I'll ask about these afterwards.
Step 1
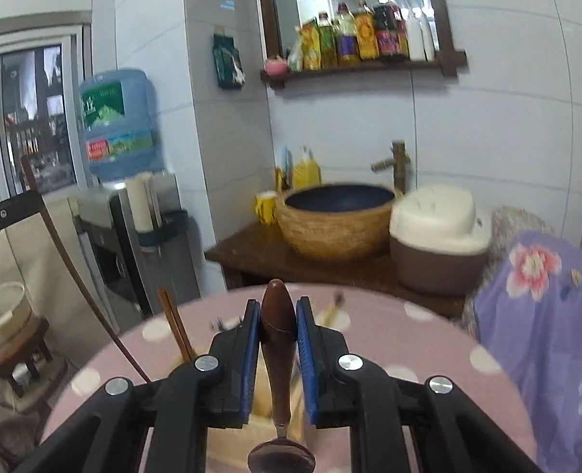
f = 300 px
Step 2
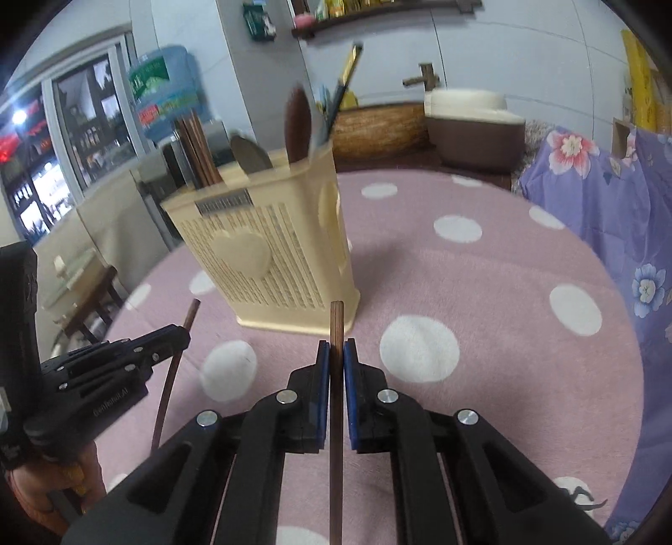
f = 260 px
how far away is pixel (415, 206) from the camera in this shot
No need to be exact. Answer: Depth: 390 millimetres.
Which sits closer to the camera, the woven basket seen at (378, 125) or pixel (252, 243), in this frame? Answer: Pretty sure it's pixel (252, 243).
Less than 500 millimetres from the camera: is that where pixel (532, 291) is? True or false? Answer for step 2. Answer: True
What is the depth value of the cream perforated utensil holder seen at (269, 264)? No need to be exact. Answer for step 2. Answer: I'd estimate 190 millimetres.
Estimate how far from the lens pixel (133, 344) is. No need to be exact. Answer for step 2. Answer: Its depth is about 132 millimetres.
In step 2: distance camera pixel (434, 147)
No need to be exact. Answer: Close to 653 millimetres.
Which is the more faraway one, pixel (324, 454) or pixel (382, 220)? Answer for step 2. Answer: Looks like pixel (382, 220).
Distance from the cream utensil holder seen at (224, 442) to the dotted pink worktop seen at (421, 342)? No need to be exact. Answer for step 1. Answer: It comes to 374 millimetres.
